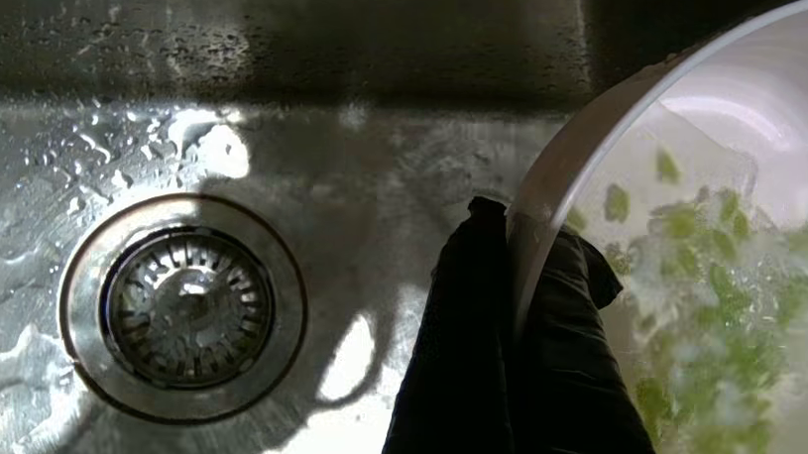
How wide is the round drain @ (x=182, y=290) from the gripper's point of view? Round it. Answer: About 11 centimetres.
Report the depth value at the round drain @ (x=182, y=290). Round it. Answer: About 32 centimetres.
